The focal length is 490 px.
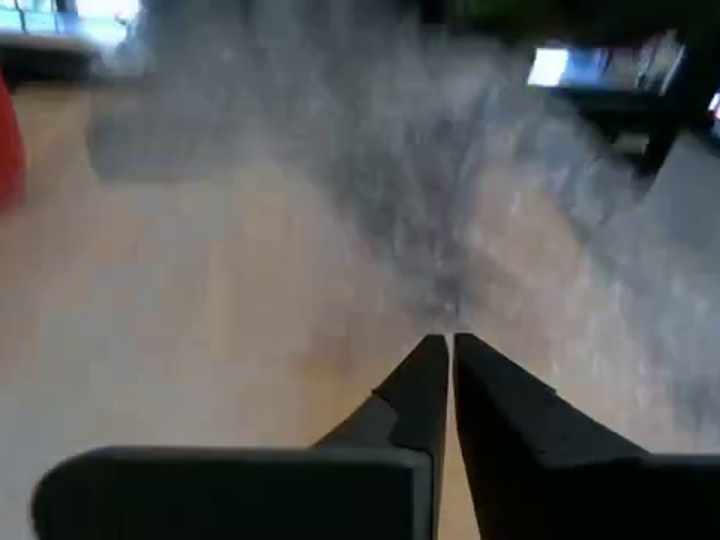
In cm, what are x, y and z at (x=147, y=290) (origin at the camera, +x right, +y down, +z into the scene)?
(-13.7, 1.3, 33.0)

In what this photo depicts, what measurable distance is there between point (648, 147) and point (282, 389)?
0.57m

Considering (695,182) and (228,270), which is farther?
(695,182)

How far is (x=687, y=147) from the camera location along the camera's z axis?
2210 mm

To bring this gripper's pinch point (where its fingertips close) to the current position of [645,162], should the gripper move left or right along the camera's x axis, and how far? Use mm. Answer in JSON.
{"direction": "right", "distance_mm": 354}

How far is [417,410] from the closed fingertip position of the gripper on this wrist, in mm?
42

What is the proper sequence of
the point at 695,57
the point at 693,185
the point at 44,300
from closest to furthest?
the point at 44,300 → the point at 695,57 → the point at 693,185

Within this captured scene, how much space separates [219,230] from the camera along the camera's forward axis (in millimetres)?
384

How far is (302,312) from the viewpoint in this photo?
318 millimetres

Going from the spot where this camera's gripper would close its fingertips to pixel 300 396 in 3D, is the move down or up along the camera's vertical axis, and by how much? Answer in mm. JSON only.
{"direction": "down", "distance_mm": 50}

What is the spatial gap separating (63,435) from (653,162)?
671mm

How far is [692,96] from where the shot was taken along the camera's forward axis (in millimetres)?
556

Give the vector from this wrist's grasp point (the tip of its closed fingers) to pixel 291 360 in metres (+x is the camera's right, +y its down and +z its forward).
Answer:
(-0.060, 0.033, 0.181)

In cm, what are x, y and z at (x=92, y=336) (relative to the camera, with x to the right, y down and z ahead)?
(-15.5, 3.9, 29.8)

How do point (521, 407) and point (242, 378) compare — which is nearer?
point (521, 407)

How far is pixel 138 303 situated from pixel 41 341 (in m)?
0.05

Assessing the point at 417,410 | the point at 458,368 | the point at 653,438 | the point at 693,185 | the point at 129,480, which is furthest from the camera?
the point at 693,185

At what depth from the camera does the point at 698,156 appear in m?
2.12

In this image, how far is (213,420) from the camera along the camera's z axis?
10.10 inches

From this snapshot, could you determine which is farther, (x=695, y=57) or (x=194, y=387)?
(x=695, y=57)

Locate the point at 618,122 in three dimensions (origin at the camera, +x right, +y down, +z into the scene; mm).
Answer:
(327, -187, 584)

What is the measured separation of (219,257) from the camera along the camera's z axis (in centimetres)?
35.8

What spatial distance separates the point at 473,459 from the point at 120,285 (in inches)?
12.05

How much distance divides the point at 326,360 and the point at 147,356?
10.1 cm

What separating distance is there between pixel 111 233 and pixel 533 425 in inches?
14.87

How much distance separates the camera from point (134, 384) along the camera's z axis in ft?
0.89

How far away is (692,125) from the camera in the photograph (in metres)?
0.57
